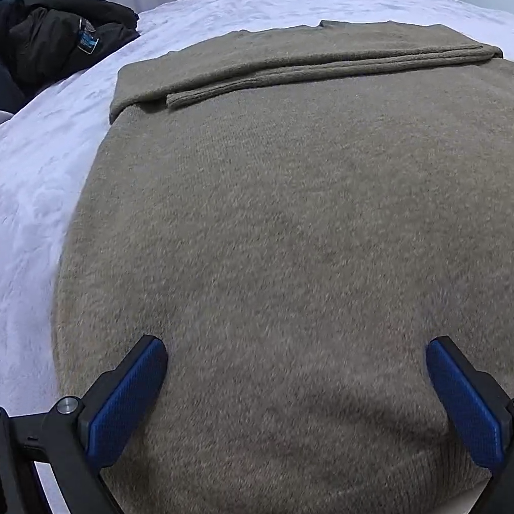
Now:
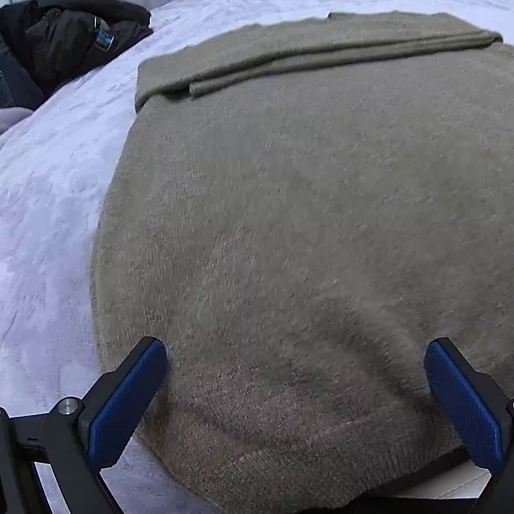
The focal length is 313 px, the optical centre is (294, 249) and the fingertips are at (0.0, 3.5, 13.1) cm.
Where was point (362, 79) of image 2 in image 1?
[355, 96]
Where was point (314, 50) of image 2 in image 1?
[303, 62]
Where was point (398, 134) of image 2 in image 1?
[394, 163]
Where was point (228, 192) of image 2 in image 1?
[201, 236]
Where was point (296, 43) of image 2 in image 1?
[283, 53]
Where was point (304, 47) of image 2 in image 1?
[292, 58]
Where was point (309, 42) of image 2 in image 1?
[298, 52]
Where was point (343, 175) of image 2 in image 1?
[333, 213]
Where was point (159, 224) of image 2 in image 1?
[126, 269]
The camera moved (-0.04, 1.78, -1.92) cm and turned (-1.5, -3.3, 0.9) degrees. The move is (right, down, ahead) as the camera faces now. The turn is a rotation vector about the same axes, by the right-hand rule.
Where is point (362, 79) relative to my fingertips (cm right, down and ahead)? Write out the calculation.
In image 1: (355, 96)
Lens distortion: too large to triangulate
Depth by eye ≈ 21.7 cm
Right of the camera ≈ 5.4 cm
Down from the camera ≈ -13.4 cm
From the fingertips = (right, down, depth) - fingertips = (5.4, -13.4, 21.7) - (0.0, 3.5, 13.1) = (5.4, -16.9, 8.6) cm
Between the fingers? no
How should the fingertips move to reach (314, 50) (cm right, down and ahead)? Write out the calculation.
In image 1: (303, 62)
Lens distortion: too large to triangulate
Depth by eye ≈ 24.4 cm
Right of the camera ≈ 1.8 cm
Down from the camera ≈ -18.1 cm
From the fingertips = (right, down, depth) - fingertips = (1.8, -18.1, 24.4) - (0.0, 3.5, 13.1) = (1.8, -21.6, 11.3) cm
Between the fingers? no
